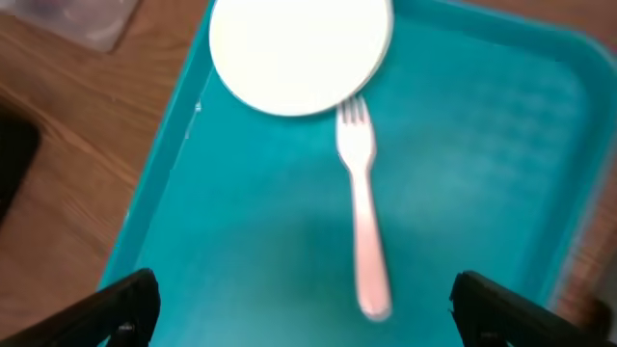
**Question:** From where the camera stands, is the spot at [195, 289] or the spot at [529, 150] closer? Tell me briefly.
**Answer:** The spot at [529, 150], it seems.

**Question:** The white bowl at pixel [301, 48] is how far from the white fork at pixel [362, 222]? Answer in a sentence.
**Answer:** The distance is about 5.0 inches.

**Question:** Camera distance of the white fork at pixel [362, 222]? Tell me briefly.
**Answer:** Looks like 8.9 inches.

